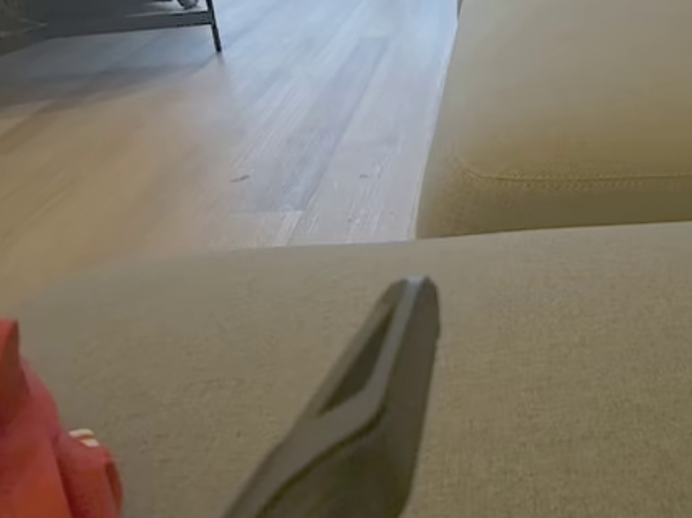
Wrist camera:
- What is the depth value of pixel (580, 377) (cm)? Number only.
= 34.0
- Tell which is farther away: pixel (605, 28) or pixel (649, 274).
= pixel (605, 28)
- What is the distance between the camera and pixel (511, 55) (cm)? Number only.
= 87.2
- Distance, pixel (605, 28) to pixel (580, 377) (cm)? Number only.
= 71.2
